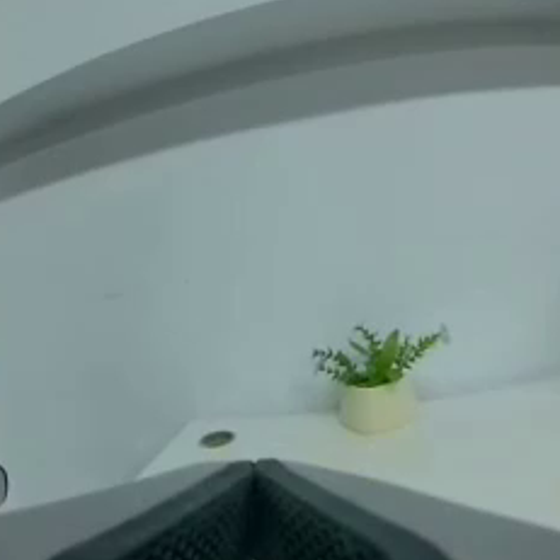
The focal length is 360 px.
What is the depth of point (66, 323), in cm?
81.8
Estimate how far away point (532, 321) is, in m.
0.602
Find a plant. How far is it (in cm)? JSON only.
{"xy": [372, 362], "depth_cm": 59.0}
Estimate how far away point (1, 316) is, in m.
0.867
